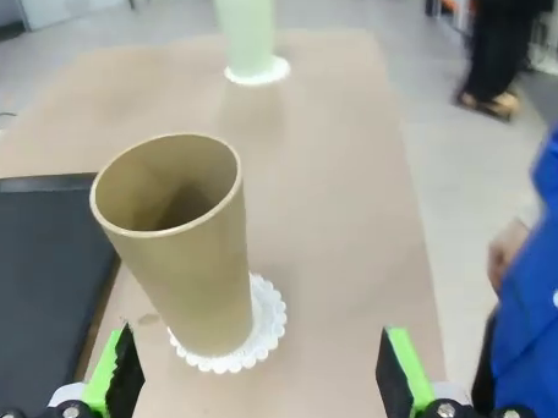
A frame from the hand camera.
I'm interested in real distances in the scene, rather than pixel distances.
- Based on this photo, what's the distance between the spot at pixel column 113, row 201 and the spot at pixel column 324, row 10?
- 3310 mm
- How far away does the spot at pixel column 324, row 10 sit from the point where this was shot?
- 3158 mm
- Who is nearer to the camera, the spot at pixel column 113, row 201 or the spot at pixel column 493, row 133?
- The spot at pixel column 113, row 201
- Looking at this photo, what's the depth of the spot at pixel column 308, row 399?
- 300 mm
